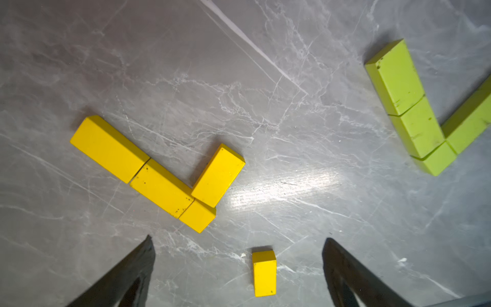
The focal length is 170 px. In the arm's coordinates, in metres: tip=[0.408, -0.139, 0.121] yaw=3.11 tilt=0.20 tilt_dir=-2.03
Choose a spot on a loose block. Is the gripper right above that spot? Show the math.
Loose block: at (264, 273)
Where the gripper would land: (233, 176)
Error right in the picture ≈ 0.038 m
Error up in the picture ≈ -0.133 m
Picture right, in the arm's axes = (cos(yaw), sin(yaw)) = (cos(3.11), sin(3.11)) = (-1.000, 0.032)
Picture up, in the arm's axes = (-sin(yaw), cos(yaw)) = (-0.032, -1.000)
Move = error right × picture right + error up × picture up = 0.038 × (-1.000, 0.032) + (-0.133) × (-0.032, -1.000) = (-0.034, 0.134) m
Goal = tip + move = (0.408, -0.139) + (-0.034, 0.134) = (0.374, -0.005) m
Length of the move = √((-0.034)² + 0.134²) = 0.138 m
Lined up (within 0.02 m)? 0.138 ≥ 0.02, so no
